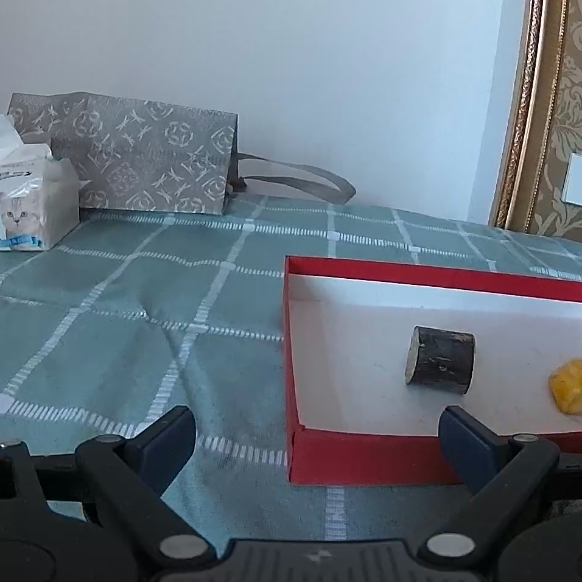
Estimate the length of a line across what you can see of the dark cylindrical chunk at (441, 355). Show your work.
Actual span ~ 3.2 cm
Edge pixels: (436, 387), (445, 330)
Span in the image = sqrt((445 - 436)**2 + (387 - 330)**2) = 58 px
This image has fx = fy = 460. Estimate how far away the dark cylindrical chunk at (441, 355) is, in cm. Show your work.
Depth = focal length * actual span / span in the image = 460 * 3.2 / 58 = 25.4 cm
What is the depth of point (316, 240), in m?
0.478
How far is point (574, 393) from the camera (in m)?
0.246
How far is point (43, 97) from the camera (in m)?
0.430
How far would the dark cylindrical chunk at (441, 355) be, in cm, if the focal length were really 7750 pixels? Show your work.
Depth = focal length * actual span / span in the image = 7750 * 3.2 / 58 = 427.6 cm
